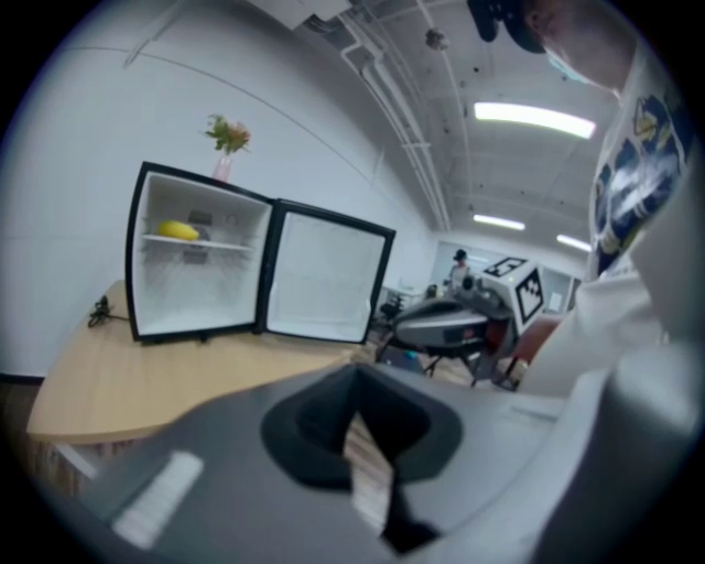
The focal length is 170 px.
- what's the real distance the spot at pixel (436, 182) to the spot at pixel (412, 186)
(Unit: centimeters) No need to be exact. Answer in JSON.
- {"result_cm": 68}
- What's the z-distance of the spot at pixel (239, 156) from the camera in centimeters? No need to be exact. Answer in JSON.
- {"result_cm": 83}
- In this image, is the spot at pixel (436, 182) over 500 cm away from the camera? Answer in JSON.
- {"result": false}
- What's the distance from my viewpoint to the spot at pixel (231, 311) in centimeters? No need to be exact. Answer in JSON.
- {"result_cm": 56}
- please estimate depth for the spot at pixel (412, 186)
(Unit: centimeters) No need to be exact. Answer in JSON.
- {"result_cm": 312}
